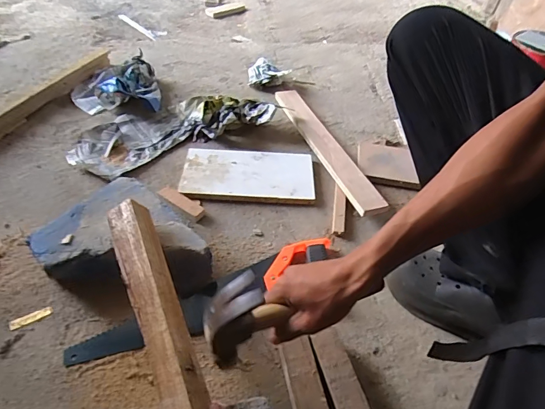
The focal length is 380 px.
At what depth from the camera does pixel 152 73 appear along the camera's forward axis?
99.3 cm

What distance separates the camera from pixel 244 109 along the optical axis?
893 mm

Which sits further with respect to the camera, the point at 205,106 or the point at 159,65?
the point at 159,65

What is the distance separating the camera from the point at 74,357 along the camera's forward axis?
544 millimetres

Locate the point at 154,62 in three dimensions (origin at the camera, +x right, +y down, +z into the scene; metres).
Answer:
(-0.331, -0.398, 1.076)

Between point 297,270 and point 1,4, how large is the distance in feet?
5.09

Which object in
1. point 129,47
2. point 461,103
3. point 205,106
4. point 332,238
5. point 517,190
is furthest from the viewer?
point 129,47

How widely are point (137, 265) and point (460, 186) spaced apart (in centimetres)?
40.1

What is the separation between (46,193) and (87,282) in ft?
0.87

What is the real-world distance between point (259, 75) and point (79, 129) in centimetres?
47.0

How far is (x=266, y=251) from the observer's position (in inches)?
27.06

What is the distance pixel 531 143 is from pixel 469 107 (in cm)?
14.2

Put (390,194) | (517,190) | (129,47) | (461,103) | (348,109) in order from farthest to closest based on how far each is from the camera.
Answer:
(129,47)
(348,109)
(390,194)
(461,103)
(517,190)

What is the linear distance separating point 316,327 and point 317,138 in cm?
54.3

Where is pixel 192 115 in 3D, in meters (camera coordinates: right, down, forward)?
(-0.187, -0.208, 0.893)

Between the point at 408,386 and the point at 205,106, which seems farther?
the point at 205,106

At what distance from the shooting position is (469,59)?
0.47 meters

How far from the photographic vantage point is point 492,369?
0.34 m

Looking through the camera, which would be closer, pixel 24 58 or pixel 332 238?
pixel 332 238

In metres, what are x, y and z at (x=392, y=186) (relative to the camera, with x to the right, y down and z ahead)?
(0.253, -0.037, 0.807)

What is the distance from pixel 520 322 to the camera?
1.100 ft

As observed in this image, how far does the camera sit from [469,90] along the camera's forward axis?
18.55 inches

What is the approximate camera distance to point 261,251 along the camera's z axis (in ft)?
2.25
